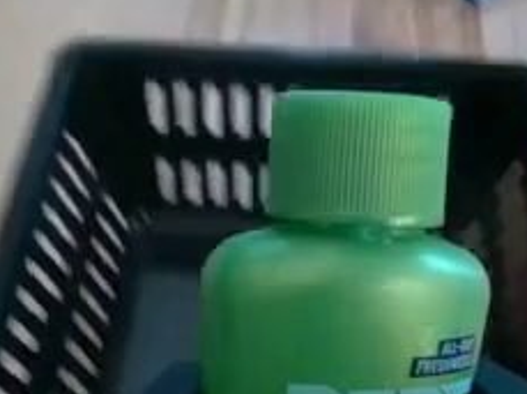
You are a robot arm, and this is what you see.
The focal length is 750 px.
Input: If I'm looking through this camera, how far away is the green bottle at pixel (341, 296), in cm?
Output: approx. 8.2 cm
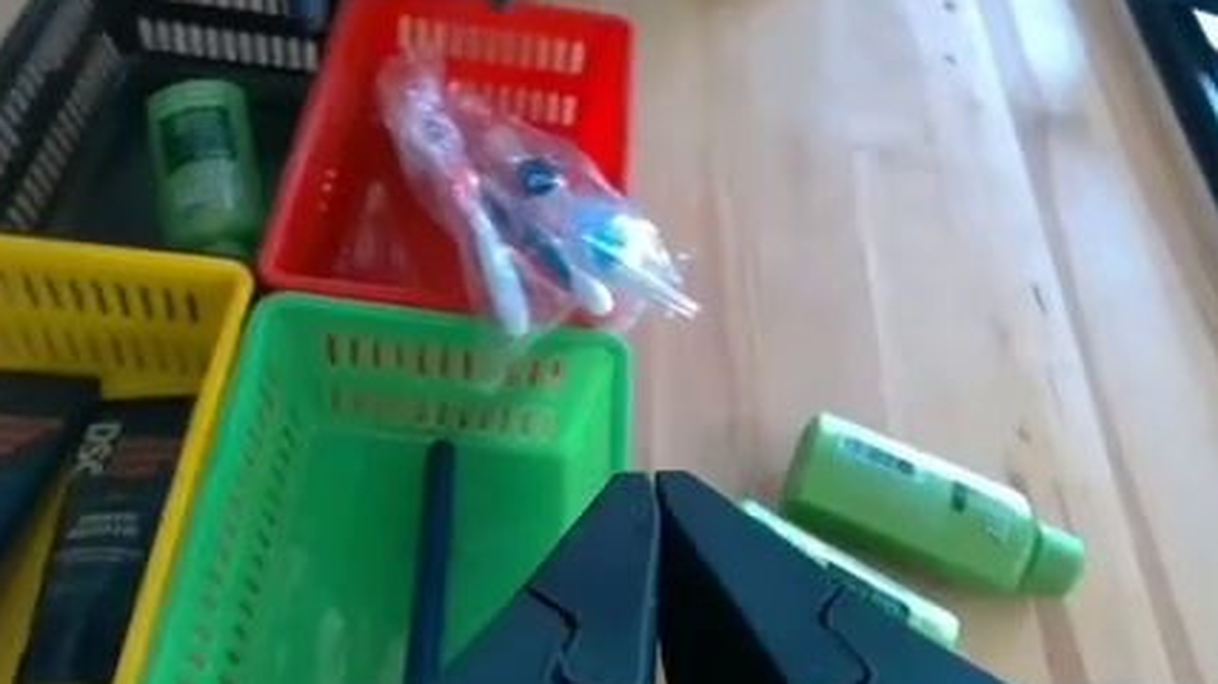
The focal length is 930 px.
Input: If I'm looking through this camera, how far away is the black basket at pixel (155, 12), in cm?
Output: approx. 38.2 cm
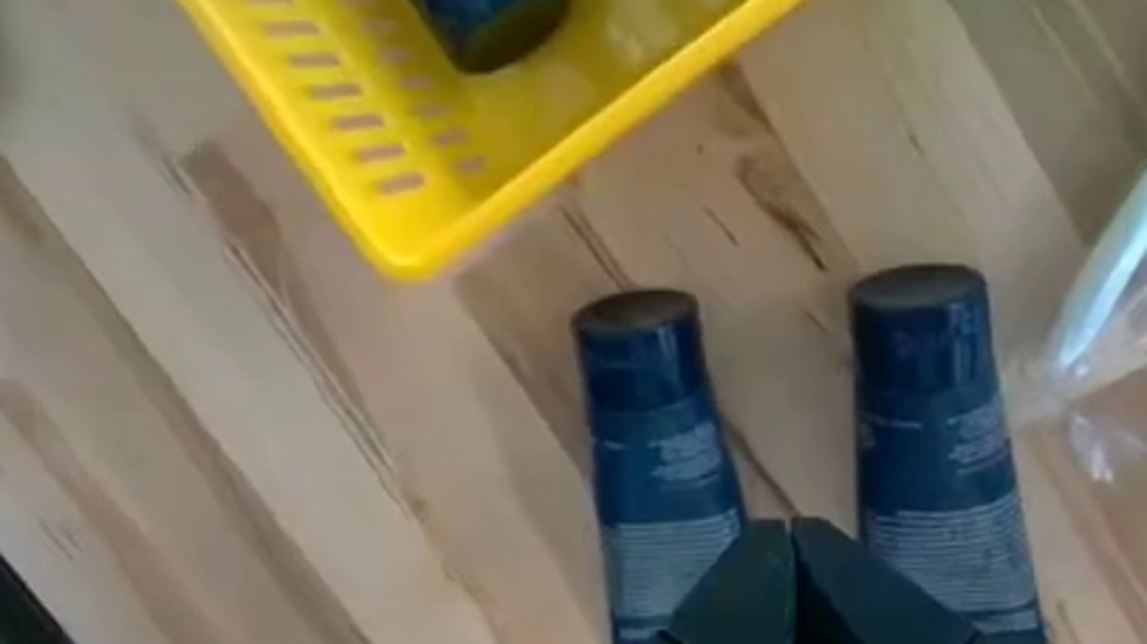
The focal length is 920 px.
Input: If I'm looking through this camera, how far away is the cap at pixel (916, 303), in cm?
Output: approx. 18.5 cm
